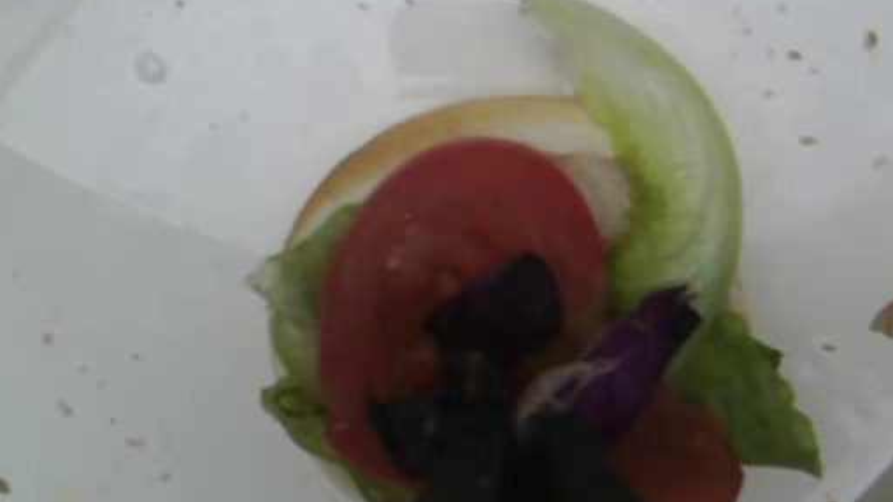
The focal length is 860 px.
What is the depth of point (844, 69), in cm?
16.7
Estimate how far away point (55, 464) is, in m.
0.19
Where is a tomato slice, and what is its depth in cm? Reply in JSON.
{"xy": [472, 204], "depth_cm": 14.6}
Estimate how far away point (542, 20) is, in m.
0.15
